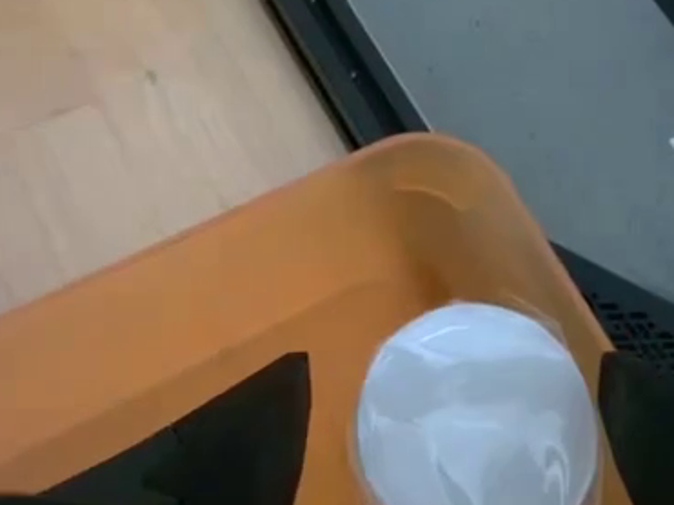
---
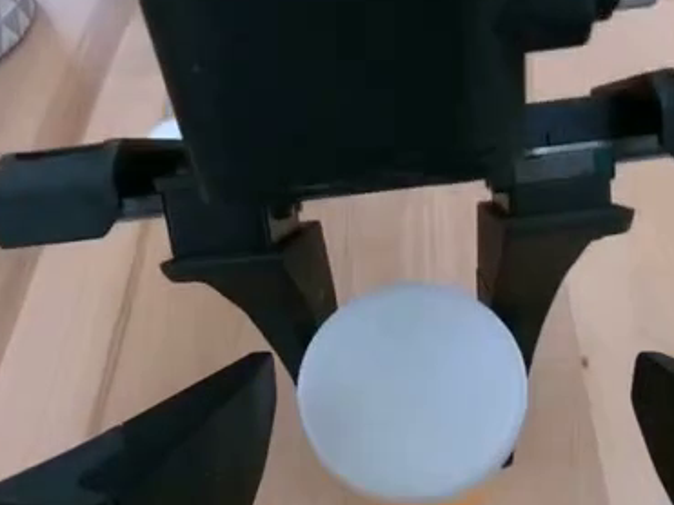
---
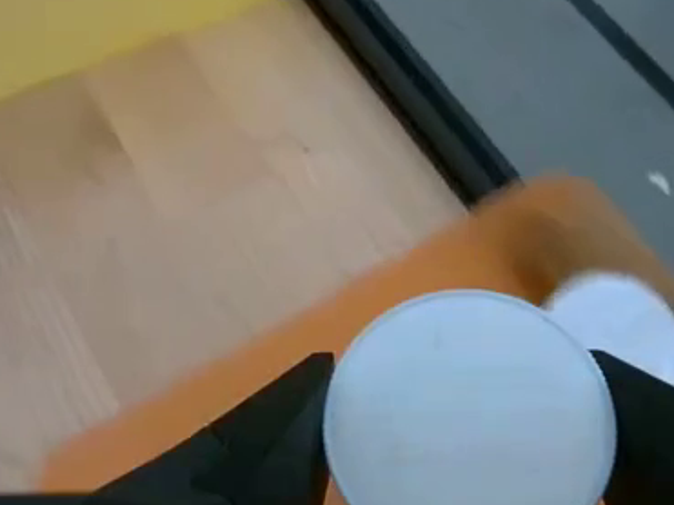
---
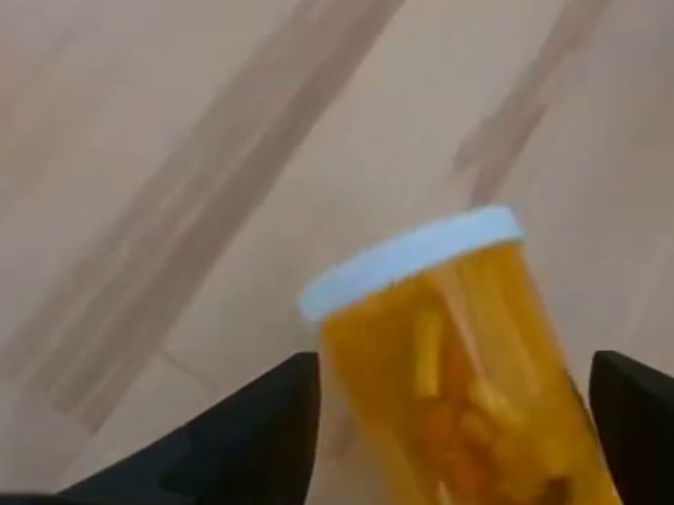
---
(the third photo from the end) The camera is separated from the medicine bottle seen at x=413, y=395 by 110 mm.
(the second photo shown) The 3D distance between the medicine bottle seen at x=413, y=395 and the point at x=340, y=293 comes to 144 mm.
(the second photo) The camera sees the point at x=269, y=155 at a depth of 88 mm.
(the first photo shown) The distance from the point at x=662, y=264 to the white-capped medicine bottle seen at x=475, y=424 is 1154 mm.
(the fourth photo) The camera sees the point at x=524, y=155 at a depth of 148 mm.
